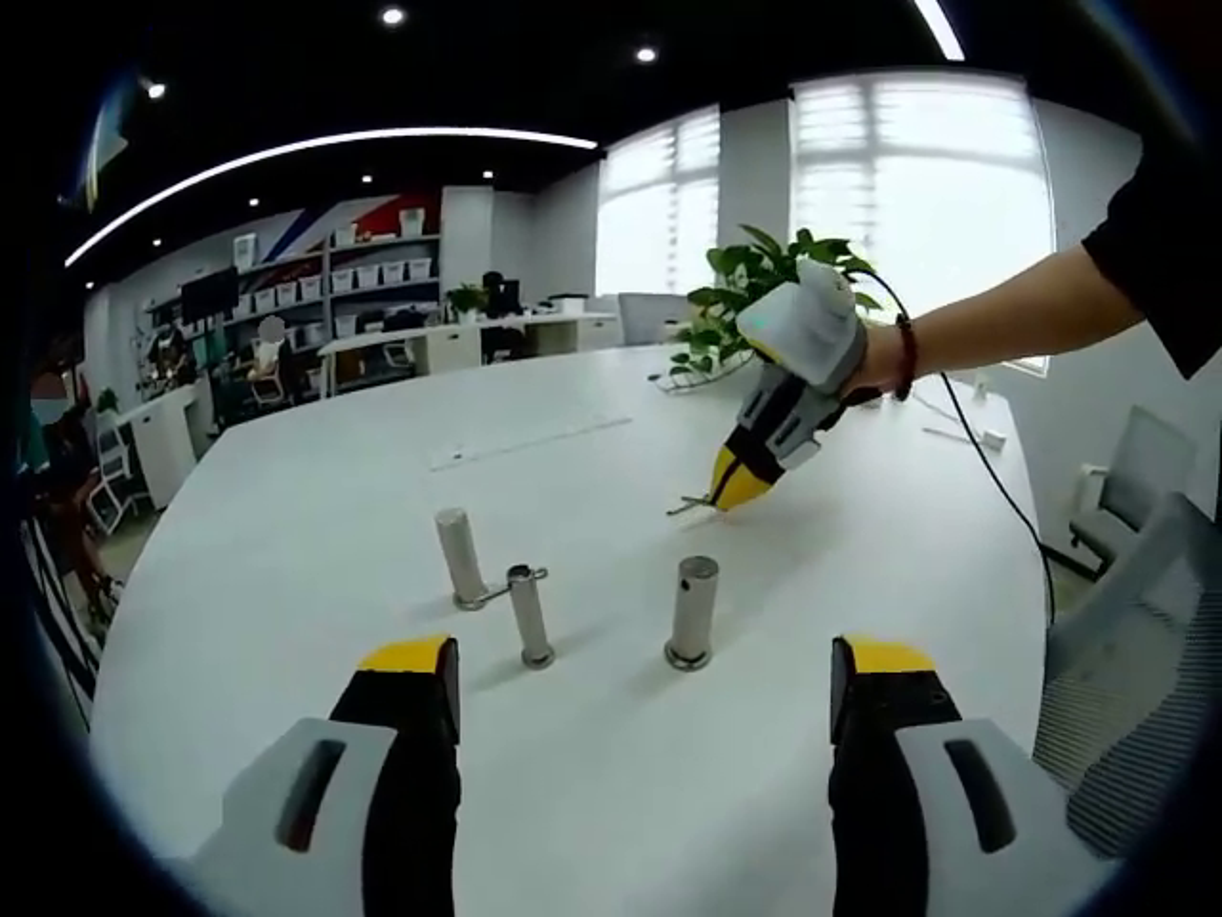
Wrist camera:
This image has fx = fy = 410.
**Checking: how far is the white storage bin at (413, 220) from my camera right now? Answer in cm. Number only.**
384.2

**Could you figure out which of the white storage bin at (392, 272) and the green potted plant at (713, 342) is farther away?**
white storage bin

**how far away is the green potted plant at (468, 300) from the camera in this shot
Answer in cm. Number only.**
297.9

